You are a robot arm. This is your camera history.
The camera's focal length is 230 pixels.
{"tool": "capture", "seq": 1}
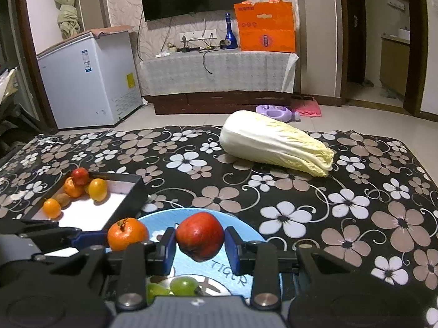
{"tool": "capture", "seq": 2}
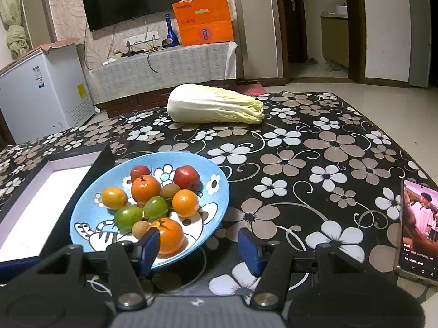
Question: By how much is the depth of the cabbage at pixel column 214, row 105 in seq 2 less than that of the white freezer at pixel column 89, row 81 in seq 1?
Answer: 49.0 inches

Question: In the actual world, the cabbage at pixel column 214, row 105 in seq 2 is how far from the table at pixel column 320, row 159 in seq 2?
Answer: 9.0 inches

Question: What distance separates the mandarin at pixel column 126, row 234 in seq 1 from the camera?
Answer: 7.9 inches

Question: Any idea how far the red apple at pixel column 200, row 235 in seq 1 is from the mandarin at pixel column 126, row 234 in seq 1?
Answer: 3.9 inches

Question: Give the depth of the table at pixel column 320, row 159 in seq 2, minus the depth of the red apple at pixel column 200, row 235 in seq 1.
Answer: 8.0 inches

